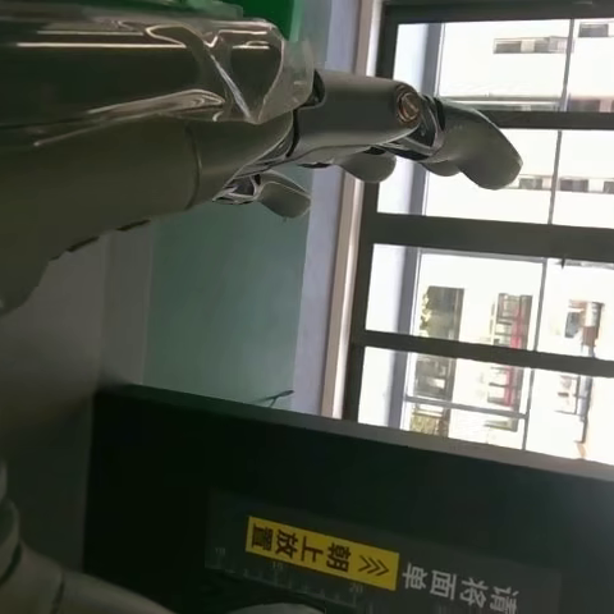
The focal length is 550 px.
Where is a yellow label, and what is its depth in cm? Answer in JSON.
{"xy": [314, 550], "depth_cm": 30.9}
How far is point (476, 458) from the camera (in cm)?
28.4
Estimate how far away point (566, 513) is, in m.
0.269
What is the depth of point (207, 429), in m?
0.332
